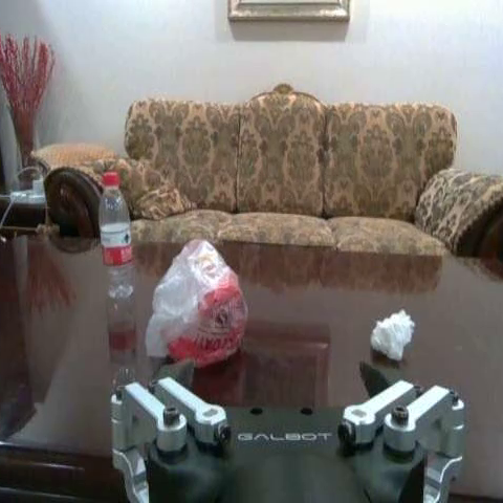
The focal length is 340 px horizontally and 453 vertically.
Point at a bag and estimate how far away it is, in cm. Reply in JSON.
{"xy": [200, 309], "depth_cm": 48.2}
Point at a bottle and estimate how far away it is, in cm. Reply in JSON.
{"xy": [113, 214], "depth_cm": 73.7}
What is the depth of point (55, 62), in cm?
249.3
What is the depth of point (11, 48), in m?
2.31
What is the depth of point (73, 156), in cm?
210.9
